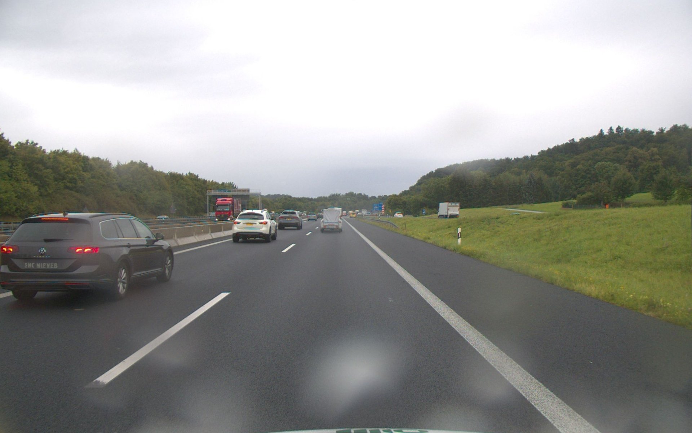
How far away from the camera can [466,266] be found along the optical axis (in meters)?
17.4

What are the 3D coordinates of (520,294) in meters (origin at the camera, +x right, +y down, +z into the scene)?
(3.27, 1.50, 11.29)

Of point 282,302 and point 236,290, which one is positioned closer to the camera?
point 282,302

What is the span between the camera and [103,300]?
9160 mm

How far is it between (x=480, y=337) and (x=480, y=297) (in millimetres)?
3552

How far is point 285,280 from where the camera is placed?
1340 cm

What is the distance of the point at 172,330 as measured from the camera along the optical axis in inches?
300

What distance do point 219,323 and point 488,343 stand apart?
371cm

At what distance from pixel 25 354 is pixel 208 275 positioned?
8.12 m

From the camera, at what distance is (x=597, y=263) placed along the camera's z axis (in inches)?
719

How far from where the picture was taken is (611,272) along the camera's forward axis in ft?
53.3

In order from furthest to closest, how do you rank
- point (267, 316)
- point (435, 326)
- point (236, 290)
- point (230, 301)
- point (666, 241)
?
point (666, 241)
point (236, 290)
point (230, 301)
point (267, 316)
point (435, 326)

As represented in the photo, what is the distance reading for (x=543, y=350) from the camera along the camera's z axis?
255 inches

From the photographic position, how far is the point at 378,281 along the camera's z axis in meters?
13.2

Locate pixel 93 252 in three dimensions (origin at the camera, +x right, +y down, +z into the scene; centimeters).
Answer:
(-400, 58, 900)

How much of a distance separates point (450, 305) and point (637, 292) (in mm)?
3897

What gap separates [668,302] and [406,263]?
8894mm

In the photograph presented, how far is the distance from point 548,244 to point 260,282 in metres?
16.6

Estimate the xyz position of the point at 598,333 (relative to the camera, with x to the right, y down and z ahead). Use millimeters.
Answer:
(3295, 1532, 7787)

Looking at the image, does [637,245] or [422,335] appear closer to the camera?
[422,335]

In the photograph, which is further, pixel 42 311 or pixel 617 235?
pixel 617 235

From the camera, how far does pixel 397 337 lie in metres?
7.30

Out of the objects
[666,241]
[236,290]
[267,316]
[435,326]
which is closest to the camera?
[435,326]
